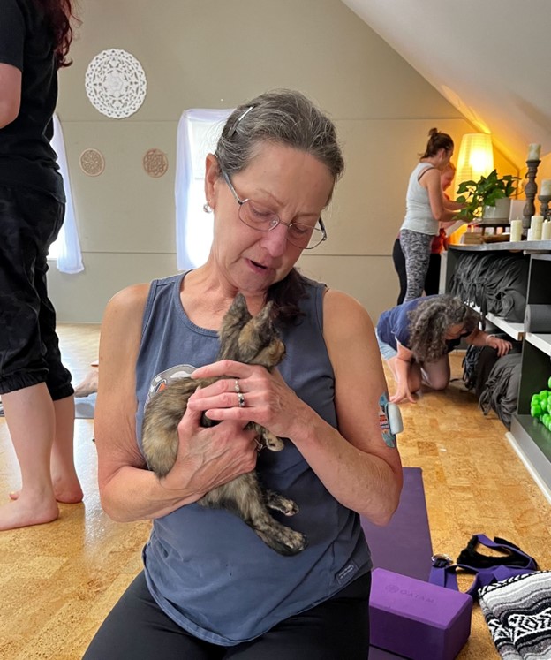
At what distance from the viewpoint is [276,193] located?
2.81 feet

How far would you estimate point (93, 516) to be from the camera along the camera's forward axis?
6.46 ft

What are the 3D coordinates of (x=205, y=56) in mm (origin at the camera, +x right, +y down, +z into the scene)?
(-767, -2991, 6352)

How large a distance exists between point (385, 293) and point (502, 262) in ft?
10.8

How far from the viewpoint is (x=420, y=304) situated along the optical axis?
133 inches

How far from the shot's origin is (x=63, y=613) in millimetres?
1484

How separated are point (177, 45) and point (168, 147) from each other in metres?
1.09

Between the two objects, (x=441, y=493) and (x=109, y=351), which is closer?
(x=109, y=351)

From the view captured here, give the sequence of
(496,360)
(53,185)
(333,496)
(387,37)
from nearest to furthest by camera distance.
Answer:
1. (333,496)
2. (53,185)
3. (496,360)
4. (387,37)

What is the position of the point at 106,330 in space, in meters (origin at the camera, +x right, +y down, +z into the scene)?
(-0.28, 0.00, 0.97)

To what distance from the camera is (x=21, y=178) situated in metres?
1.66

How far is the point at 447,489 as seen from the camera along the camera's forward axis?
2.18m

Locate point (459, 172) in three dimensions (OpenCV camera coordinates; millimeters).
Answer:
(1769, -1511, 5586)

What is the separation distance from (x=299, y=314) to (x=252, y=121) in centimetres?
30

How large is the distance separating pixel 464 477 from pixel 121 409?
172 cm

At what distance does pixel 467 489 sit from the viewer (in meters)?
2.19

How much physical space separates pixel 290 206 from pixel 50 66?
1209mm

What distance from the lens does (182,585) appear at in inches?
35.9

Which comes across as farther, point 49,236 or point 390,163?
point 390,163

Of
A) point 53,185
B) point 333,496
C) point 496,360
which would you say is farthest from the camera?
point 496,360

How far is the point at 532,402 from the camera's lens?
2686 mm

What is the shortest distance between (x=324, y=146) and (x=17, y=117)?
3.78 feet

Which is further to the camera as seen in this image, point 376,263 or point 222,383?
point 376,263
